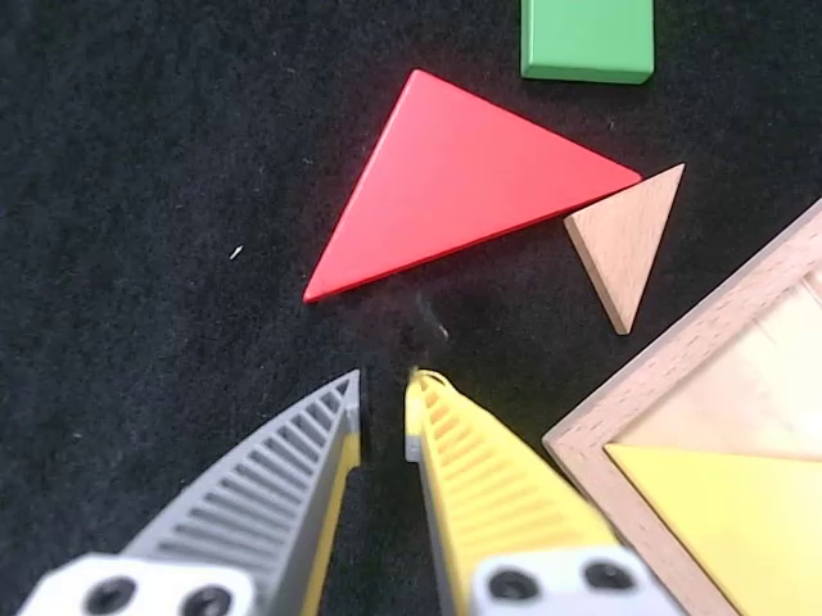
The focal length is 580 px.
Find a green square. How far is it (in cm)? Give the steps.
Location: (587, 39)
Endpoints: (520, 42), (654, 42)
Span in pixels = 654 − 520 = 134 px
Physical span ≈ 3.5 cm
Distance from the camera = focal length × physical span / span in pixels = 580 × 3.5 / 134 = 15.1 cm
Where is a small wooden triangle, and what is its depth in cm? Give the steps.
Location: (629, 244)
Endpoints: (564, 220), (656, 251)
Span in pixels = √((656 − 564)² + (251 − 220)²) = 97 px
Physical span ≈ 2.5 cm
Distance from the camera = focal length × physical span / span in pixels = 580 × 2.5 / 97 = 14.9 cm
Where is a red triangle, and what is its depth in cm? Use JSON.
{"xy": [456, 186], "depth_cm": 14.8}
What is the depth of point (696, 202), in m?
0.161
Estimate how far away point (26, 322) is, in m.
0.149
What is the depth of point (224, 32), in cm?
15.9
